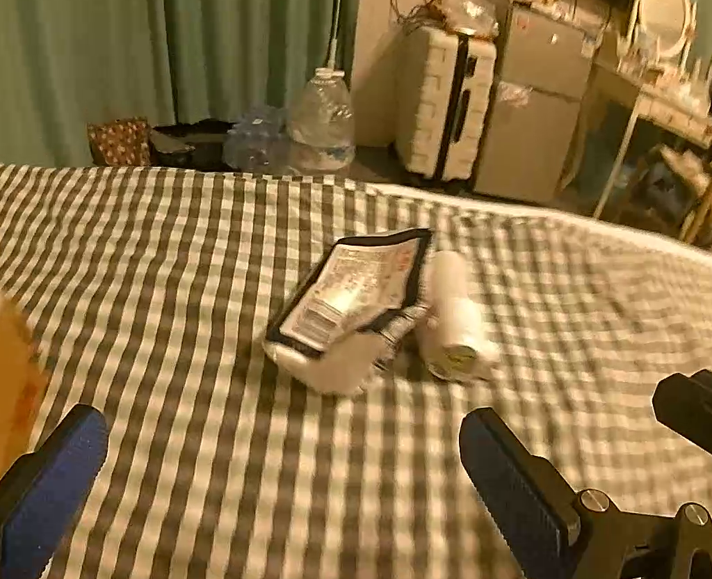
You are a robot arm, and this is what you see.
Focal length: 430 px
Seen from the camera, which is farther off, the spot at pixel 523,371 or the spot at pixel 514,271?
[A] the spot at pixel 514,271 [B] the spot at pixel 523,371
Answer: A
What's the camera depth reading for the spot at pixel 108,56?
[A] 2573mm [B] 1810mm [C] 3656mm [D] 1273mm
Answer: D
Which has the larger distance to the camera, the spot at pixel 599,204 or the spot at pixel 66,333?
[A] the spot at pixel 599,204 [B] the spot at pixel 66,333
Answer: A
